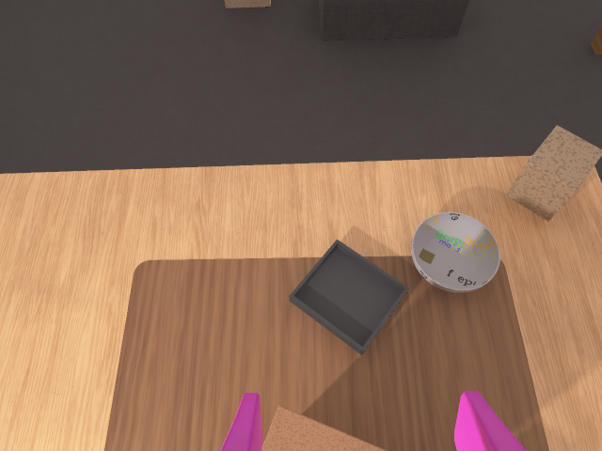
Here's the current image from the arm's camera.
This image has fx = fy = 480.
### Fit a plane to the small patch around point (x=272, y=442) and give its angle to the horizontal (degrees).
~0°

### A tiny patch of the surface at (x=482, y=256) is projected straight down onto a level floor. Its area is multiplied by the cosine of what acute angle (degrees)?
~41°

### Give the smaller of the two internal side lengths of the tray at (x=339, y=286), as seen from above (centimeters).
~8.1 centimeters

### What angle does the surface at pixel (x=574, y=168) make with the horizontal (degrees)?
~0°

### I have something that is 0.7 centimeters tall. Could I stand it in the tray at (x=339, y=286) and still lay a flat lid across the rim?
Yes

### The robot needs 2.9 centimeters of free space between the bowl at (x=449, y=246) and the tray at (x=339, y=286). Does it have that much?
No

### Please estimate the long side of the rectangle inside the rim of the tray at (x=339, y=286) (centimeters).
~9.1 centimeters

